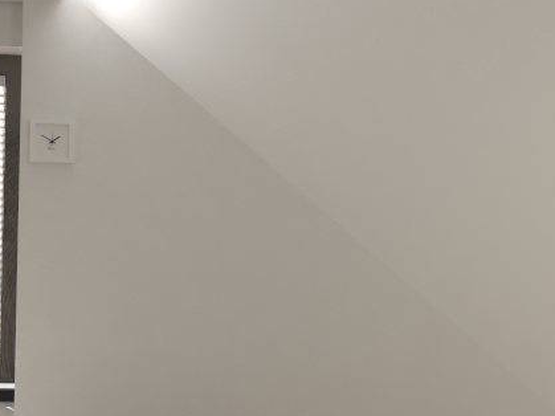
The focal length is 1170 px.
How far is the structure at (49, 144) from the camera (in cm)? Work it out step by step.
Edge pixels: (29, 141), (74, 141)
Real size ≈ 18.7 cm
Apparent size = 74 - 29 = 45 px
Depth = focal length · real size / apparent size = 1170 · 18.7 / 45 = 486.2 cm
